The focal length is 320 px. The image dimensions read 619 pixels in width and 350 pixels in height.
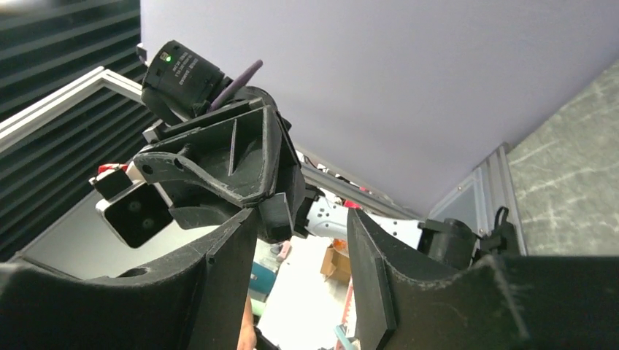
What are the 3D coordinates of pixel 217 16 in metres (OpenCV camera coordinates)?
(-0.212, -0.340, 0.681)

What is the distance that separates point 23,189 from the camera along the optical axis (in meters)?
2.680

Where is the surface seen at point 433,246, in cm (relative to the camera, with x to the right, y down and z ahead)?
(16.4, 10.1, 43.8)

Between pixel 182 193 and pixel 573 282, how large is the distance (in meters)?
0.223

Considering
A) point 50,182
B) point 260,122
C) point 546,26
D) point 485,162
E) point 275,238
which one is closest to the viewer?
point 275,238

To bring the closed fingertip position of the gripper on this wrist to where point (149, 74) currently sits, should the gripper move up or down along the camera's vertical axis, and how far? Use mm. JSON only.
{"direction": "up", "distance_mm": 103}

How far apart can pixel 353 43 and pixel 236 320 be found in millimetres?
600

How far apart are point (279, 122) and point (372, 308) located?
14.8 centimetres

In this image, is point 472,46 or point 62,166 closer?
point 472,46

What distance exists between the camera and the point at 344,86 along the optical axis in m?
0.683

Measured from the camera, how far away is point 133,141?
11.819ft

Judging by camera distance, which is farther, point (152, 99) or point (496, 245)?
point (496, 245)

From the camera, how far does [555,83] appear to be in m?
0.539

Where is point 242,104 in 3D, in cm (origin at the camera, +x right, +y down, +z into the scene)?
(-4.9, -4.7, 21.4)

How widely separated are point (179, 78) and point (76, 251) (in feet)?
11.376

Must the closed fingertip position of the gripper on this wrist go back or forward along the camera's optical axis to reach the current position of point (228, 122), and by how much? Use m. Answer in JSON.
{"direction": "forward", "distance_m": 0.054}

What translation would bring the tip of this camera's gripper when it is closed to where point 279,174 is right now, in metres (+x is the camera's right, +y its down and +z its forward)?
(-0.017, -0.018, 0.055)

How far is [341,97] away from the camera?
70.4 centimetres

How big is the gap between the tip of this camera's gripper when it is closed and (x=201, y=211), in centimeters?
10.2

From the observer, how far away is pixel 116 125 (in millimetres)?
3273

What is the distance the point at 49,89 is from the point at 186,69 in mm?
3026

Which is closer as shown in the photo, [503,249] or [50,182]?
[503,249]

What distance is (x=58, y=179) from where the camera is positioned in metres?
2.917

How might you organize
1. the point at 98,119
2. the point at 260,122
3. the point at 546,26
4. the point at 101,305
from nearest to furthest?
the point at 101,305, the point at 260,122, the point at 546,26, the point at 98,119

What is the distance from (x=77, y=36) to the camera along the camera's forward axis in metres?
2.502

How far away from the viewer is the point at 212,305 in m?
0.083

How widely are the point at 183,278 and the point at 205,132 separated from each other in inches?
6.10
